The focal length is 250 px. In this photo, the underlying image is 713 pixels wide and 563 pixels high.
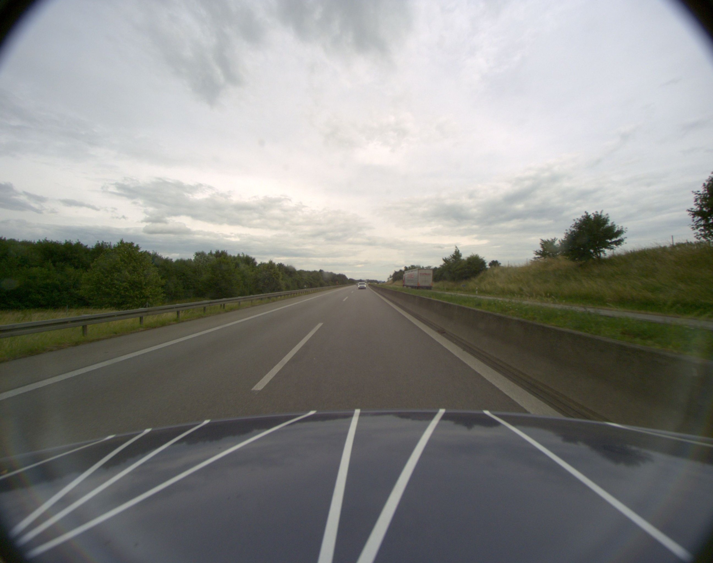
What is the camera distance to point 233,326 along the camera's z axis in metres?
10.3

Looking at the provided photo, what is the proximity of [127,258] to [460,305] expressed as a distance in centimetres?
2616

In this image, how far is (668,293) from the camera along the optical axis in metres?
16.7

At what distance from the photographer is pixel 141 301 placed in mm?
20518

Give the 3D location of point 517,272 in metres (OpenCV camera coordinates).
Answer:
(24.36, -1.78, 38.19)

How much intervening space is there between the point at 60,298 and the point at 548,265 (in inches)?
2532

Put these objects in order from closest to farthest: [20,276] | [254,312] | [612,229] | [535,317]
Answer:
[535,317]
[254,312]
[612,229]
[20,276]

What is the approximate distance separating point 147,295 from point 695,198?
42.5 m

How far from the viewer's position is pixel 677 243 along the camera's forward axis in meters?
21.1

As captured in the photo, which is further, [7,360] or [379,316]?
[379,316]

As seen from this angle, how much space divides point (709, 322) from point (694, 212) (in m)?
11.7

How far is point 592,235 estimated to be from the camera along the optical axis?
25.1 m

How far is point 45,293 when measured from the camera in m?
33.3

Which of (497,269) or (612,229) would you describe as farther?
(497,269)

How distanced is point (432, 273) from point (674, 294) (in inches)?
1052

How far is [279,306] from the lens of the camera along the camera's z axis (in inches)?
731

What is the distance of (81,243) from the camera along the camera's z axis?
44843mm

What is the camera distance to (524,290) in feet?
98.3

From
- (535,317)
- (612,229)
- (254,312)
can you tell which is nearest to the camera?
(535,317)

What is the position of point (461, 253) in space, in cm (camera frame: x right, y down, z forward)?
(2562, -756, 6194)

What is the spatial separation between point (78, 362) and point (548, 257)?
157 feet

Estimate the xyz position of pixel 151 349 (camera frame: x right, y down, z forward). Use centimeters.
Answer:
(-560, 177, 680)

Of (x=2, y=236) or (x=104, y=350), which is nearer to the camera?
(x=104, y=350)
